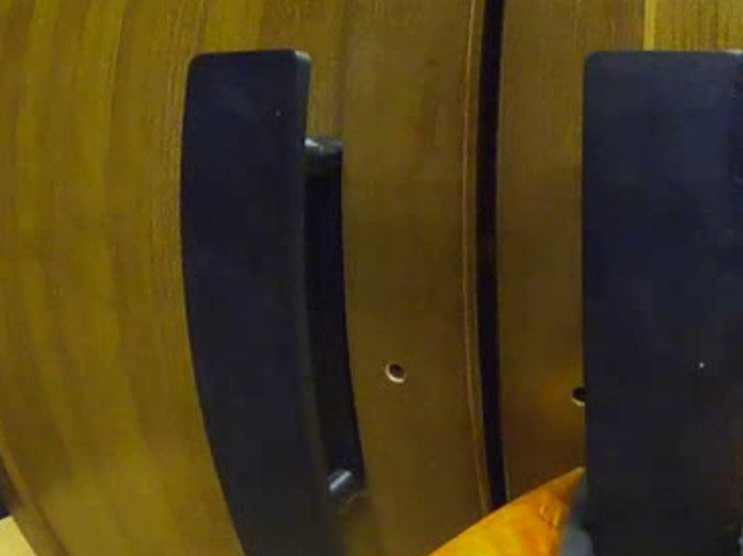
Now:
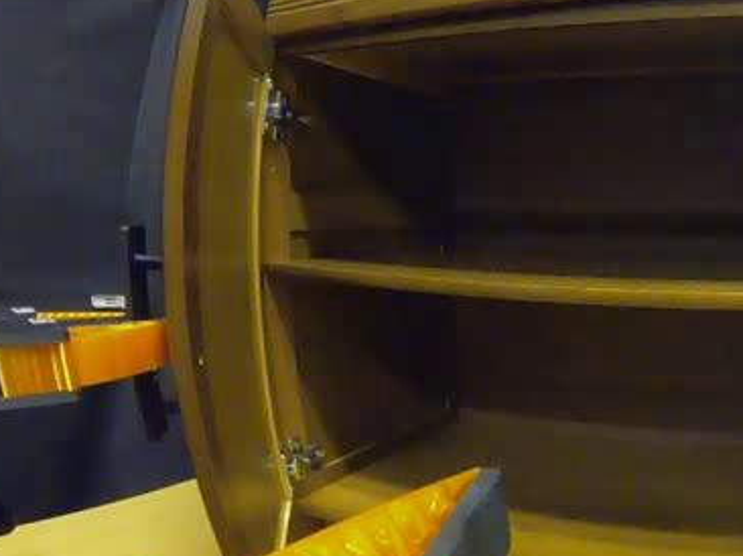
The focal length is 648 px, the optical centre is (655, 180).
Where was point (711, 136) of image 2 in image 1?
hidden
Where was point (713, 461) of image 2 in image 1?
hidden
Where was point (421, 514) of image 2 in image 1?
on the gripper
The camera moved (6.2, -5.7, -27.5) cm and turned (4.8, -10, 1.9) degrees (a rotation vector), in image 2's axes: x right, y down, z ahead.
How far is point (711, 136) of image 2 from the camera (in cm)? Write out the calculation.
Match in image 1: hidden, so can't triangulate
Depth by eye ≈ 75.3 cm
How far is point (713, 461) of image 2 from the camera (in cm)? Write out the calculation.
Match in image 1: hidden, so can't triangulate
Depth by eye ≈ 73.1 cm
